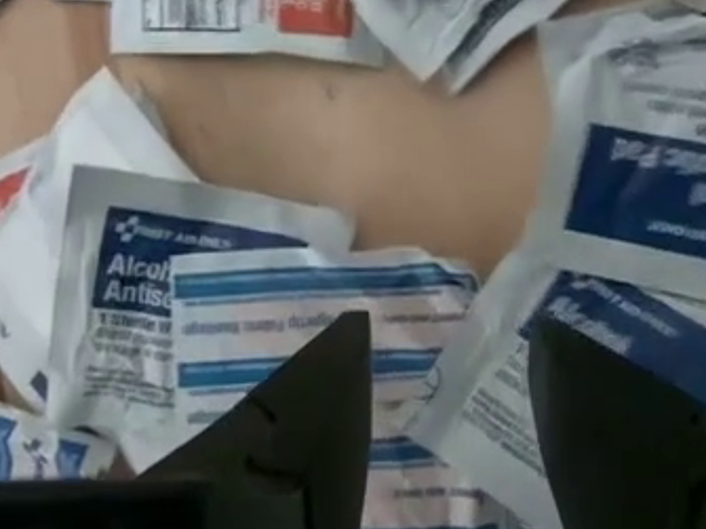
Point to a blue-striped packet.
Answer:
[323, 308]

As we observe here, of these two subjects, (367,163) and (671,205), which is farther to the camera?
(367,163)

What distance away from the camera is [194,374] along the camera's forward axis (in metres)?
0.130

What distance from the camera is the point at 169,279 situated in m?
0.131

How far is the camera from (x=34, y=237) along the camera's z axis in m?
0.147

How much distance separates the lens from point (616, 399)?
76mm

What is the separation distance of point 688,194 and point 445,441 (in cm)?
5.9

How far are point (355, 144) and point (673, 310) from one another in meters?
0.065

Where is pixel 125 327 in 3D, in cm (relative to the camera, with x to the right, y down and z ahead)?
(-4.4, 1.2, 13.6)

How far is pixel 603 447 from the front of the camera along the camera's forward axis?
0.077 m

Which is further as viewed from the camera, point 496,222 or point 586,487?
point 496,222

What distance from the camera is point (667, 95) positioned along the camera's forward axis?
0.361ft

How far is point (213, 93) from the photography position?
0.459 feet

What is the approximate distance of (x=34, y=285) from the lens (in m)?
0.147

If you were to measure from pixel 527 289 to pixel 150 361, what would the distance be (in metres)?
0.073

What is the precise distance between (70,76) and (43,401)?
0.229 ft

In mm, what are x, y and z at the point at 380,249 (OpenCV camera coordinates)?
(5, -3, 130)

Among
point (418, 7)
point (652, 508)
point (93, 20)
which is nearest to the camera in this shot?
point (652, 508)
